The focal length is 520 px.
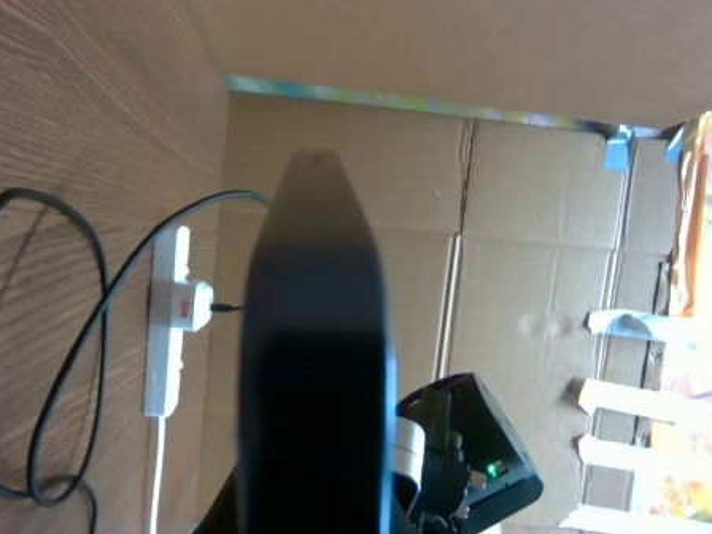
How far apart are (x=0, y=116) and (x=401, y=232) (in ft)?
2.57

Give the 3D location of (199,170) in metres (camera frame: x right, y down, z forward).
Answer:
(-0.220, -0.134, 0.708)

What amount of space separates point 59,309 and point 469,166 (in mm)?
805

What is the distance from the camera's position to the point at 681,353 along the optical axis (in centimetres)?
106.3

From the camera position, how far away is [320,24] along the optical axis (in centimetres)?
63.0

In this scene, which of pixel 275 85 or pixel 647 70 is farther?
pixel 275 85

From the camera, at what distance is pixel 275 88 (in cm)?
91.1

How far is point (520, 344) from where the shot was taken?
102.4 cm

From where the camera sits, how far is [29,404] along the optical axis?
11.32 inches

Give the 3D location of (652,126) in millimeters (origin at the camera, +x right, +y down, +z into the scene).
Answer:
(534, -255, 976)

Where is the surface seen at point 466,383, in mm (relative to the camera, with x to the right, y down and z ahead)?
(57, 61, 274)

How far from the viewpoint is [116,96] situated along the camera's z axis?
1.255ft

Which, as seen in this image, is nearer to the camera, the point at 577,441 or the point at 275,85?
the point at 275,85

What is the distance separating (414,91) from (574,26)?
326 millimetres

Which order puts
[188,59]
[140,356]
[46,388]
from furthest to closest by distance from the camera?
[188,59]
[140,356]
[46,388]

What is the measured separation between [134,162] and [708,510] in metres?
1.27

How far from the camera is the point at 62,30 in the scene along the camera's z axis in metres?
0.29

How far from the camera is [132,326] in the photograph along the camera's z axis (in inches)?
18.61

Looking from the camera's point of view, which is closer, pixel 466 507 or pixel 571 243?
pixel 466 507

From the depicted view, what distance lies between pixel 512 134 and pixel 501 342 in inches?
15.52

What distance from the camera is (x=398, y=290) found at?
0.98m

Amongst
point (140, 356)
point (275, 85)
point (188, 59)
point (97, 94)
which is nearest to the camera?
point (97, 94)

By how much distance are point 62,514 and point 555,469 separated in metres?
0.96
